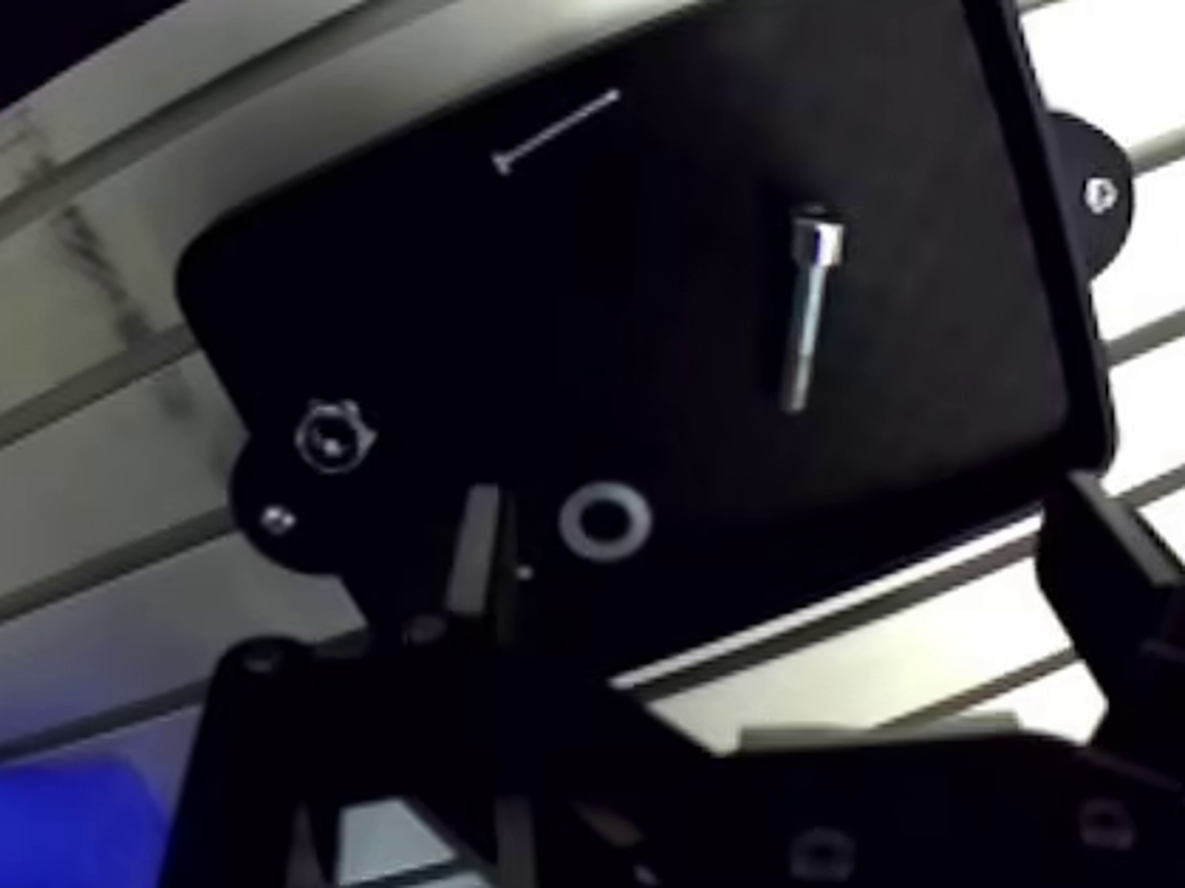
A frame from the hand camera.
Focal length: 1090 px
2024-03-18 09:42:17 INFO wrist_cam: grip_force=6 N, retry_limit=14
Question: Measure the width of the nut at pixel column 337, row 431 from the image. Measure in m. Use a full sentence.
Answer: Measured across, the nut at pixel column 337, row 431 comes to 0.019 m.

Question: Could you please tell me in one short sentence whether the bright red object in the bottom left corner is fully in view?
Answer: The object in the bottom left corner is blue rather than red, and it is only partly in view.

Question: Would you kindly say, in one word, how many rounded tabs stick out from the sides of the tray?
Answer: Two

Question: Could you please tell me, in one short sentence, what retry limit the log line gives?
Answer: The log line gives a retry limit of 14.

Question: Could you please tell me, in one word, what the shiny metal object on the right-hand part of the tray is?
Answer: Bolt

